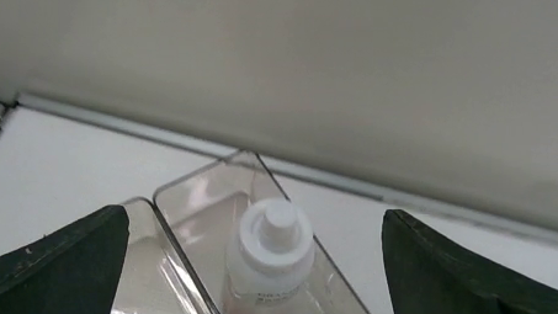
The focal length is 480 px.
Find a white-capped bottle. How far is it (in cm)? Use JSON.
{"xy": [270, 254], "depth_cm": 20.9}
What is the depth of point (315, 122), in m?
0.37
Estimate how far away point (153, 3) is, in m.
0.31
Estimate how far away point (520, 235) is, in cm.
38.3
